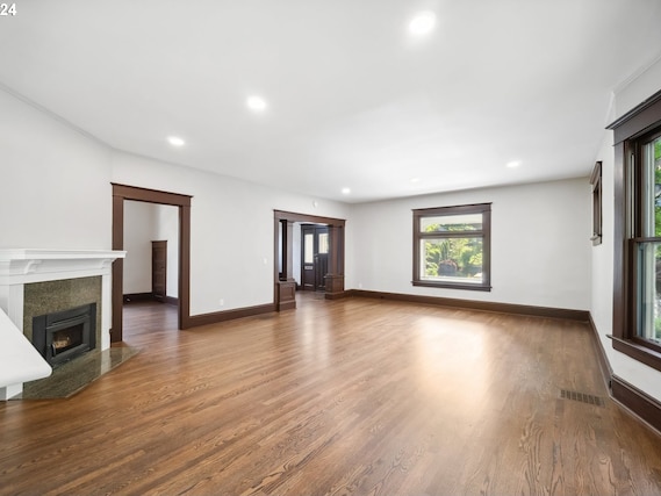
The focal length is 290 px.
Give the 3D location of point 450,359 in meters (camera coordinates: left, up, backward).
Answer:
(-1.45, -1.35, -3.50)

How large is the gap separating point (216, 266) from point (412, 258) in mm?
4703

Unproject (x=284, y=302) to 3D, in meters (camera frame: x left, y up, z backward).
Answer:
(1.03, -1.22, -6.53)

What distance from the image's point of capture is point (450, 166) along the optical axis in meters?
4.74

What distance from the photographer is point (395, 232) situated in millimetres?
7779

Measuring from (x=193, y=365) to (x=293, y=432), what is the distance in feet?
5.89

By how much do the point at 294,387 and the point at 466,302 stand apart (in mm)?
5146

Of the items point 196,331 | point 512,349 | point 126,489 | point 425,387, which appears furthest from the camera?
point 196,331

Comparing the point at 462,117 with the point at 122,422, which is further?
the point at 462,117

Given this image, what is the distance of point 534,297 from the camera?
5.79 metres

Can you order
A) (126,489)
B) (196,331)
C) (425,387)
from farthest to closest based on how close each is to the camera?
(196,331), (425,387), (126,489)

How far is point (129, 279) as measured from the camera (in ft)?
24.2

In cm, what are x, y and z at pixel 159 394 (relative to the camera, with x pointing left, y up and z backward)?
(153, -131, -263)

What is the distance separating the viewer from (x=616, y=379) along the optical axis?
2.50m

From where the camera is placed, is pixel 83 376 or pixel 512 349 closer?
pixel 83 376

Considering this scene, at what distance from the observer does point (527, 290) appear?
5869 millimetres

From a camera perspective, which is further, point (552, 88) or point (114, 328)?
point (114, 328)

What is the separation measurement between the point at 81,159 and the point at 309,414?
3891 millimetres

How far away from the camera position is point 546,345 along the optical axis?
13.2 ft

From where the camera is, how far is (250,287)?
588 centimetres

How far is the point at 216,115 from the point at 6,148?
187cm

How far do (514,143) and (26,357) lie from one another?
5117mm

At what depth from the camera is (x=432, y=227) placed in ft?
23.8
